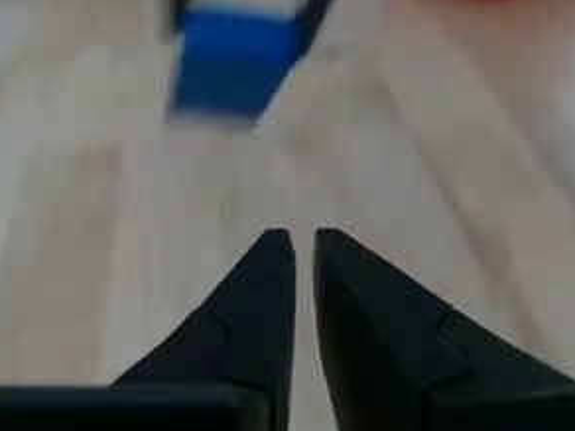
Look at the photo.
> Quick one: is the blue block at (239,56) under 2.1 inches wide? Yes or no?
yes
